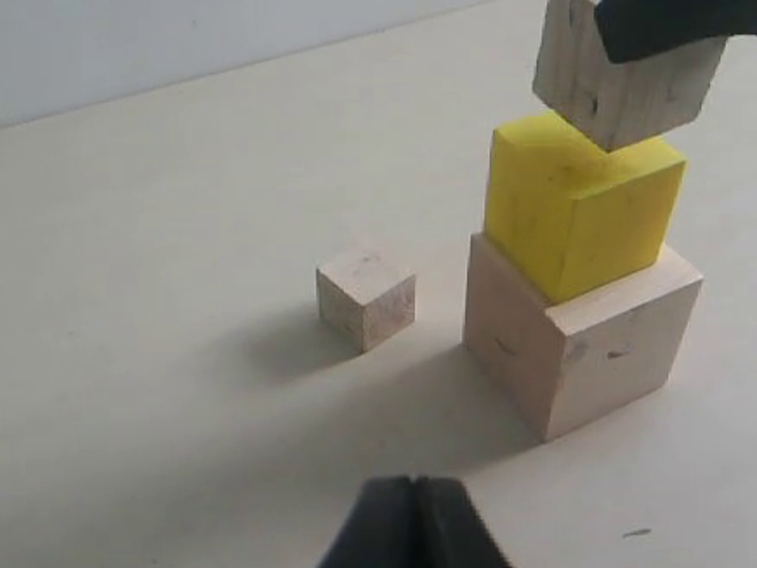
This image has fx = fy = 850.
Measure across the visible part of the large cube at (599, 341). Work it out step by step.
Actual size ≈ 11.0 cm
Edges: (464, 333), (677, 347)
Size in pixels = √((677 - 464)² + (347 - 333)²) = 213 px
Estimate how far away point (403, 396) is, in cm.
45.2
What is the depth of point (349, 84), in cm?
66.9
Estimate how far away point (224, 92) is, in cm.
65.8
